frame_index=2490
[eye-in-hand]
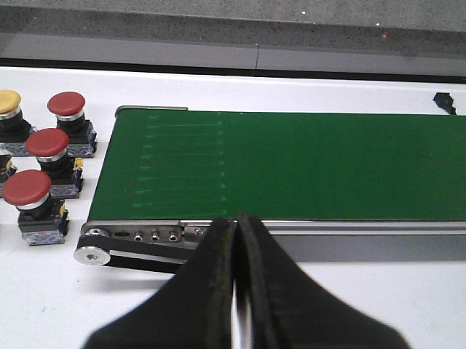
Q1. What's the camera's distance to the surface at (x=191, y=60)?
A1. Approximately 56.7 cm.

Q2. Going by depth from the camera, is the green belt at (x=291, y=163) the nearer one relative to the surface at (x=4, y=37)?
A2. Yep.

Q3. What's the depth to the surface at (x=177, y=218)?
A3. Approximately 30.1 cm.

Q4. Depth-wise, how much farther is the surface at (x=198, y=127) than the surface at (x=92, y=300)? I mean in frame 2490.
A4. Approximately 6.8 cm.

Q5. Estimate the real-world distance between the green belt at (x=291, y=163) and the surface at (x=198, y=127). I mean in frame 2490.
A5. Approximately 10.7 cm.

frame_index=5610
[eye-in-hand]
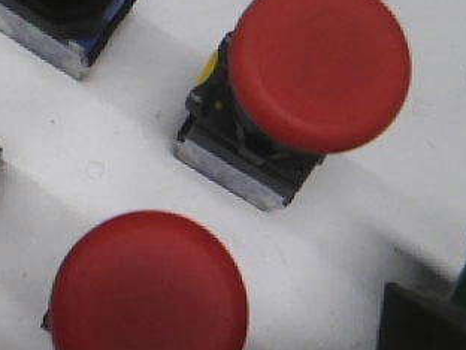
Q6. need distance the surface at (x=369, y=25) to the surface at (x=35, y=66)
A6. Approximately 10.7 cm.

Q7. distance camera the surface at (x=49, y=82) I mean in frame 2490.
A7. Approximately 53.6 cm.

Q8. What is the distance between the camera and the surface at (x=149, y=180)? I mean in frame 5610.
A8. Approximately 22.0 cm.

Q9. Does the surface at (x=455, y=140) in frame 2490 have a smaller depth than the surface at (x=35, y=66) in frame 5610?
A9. Nope.

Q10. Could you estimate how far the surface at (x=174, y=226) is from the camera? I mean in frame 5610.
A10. Approximately 14.3 cm.

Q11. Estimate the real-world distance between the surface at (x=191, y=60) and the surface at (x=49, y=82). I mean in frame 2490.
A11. Approximately 21.5 cm.

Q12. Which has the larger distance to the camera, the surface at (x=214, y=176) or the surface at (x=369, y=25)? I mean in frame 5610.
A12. The surface at (x=214, y=176).

